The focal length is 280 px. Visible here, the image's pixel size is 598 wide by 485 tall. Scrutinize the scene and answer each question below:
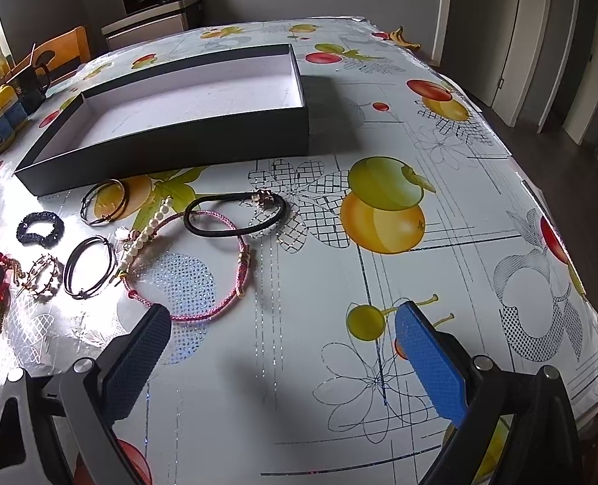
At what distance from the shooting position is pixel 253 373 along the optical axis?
0.393 feet

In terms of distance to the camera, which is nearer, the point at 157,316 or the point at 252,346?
the point at 157,316

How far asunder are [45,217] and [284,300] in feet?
0.766

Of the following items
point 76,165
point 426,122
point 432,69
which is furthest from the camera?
point 432,69

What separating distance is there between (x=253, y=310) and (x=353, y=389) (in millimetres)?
64

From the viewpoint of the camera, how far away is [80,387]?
48 mm

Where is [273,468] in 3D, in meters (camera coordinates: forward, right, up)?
(0.093, -0.009, -0.101)

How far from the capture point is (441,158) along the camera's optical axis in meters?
0.203

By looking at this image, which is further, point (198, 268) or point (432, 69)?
point (432, 69)

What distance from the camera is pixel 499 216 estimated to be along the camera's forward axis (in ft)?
0.555

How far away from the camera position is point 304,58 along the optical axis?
1.086 feet

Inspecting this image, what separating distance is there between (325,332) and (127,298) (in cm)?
11.5

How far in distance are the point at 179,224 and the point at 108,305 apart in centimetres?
7.1

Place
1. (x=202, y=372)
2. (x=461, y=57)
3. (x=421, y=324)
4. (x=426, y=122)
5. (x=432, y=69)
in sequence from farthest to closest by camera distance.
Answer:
(x=461, y=57) > (x=432, y=69) > (x=426, y=122) > (x=202, y=372) > (x=421, y=324)

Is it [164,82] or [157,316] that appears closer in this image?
[157,316]

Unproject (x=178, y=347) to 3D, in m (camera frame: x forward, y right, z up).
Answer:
(0.126, -0.061, -0.055)

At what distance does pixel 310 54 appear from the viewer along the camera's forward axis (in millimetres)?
343

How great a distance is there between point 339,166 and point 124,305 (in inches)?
6.76

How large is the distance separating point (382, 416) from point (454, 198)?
152 millimetres

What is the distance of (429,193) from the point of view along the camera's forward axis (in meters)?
0.181

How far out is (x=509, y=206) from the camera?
17.4 cm

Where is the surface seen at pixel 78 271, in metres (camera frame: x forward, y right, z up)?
(0.150, -0.153, -0.022)

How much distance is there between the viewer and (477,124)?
239 mm
